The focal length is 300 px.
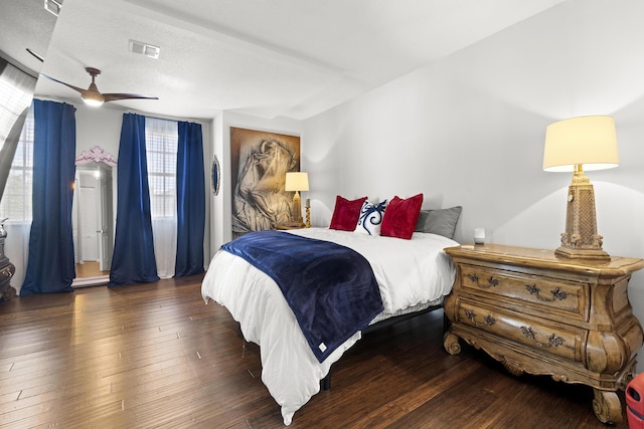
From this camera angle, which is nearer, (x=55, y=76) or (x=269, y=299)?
(x=269, y=299)

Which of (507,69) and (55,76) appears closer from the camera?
(507,69)

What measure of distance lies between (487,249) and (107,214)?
15.9 ft

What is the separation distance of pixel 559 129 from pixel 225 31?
2548mm

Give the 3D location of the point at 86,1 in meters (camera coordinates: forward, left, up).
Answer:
(2.04, 1.61, 1.45)

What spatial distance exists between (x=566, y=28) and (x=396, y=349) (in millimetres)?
2694

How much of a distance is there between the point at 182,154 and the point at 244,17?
2908 mm

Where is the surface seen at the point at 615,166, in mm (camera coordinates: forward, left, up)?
(1878, -1842, 303)

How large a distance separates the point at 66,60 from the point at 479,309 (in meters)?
4.12

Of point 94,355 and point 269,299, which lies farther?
point 94,355

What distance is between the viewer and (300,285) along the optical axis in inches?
68.8

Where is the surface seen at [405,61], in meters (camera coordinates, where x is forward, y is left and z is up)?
(3.10, -0.86, 1.59)

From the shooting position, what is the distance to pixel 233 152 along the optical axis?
14.8ft

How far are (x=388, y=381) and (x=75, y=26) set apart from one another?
343 centimetres

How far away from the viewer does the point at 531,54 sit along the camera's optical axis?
239cm

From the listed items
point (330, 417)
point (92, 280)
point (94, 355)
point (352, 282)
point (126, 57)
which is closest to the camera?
point (330, 417)

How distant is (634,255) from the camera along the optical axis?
1.89m

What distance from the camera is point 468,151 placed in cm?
283

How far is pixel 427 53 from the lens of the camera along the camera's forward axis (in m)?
2.95

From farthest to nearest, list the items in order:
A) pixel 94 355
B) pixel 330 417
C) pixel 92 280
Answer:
pixel 92 280
pixel 94 355
pixel 330 417

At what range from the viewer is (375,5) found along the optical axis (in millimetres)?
2191

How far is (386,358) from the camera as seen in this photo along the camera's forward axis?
2.18 metres

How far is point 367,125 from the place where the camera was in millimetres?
3920
